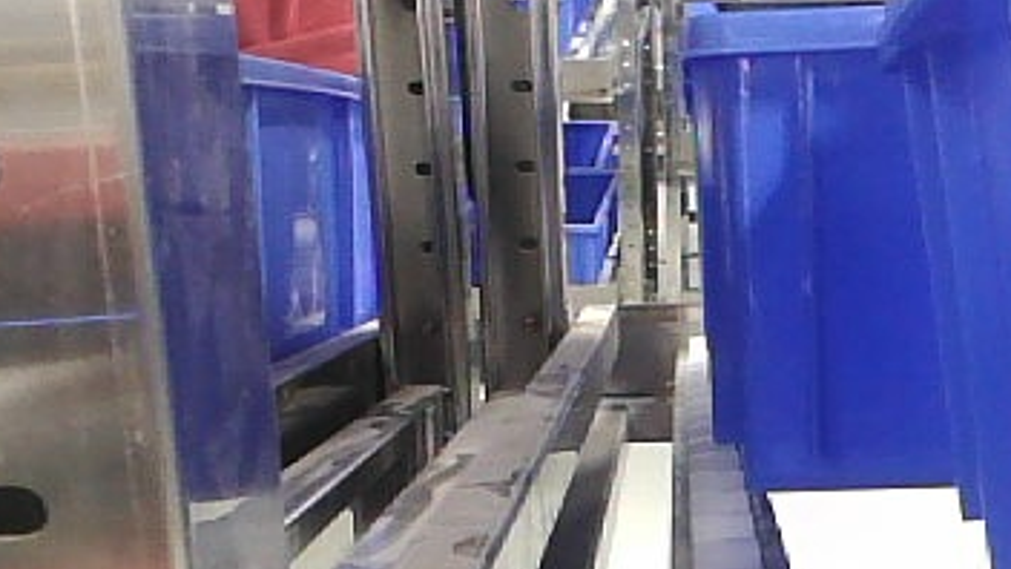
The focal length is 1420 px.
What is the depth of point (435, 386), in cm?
84.0
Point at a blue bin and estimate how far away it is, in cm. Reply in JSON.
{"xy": [814, 251], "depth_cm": 51.8}
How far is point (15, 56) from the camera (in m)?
0.197
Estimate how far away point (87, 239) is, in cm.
20.4
